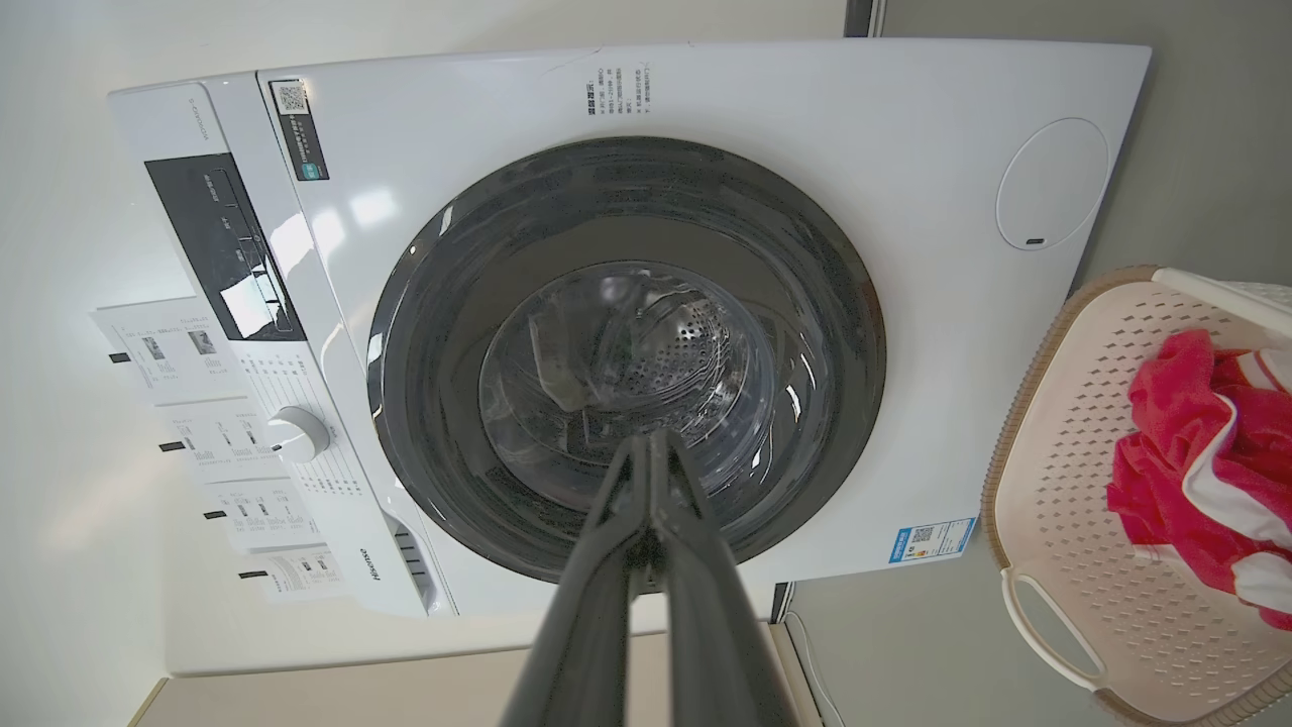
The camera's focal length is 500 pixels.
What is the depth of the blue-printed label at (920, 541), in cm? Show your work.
True size ≈ 10.4 cm
Edges: (893, 546), (969, 534)
Apparent size = √((969 - 893)² + (546 - 534)²) = 77 px
Distance = focal length · true size / apparent size = 500 · 10.4 / 77 = 67.5 cm
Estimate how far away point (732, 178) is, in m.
0.372
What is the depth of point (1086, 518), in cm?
43.4
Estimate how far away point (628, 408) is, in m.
0.554
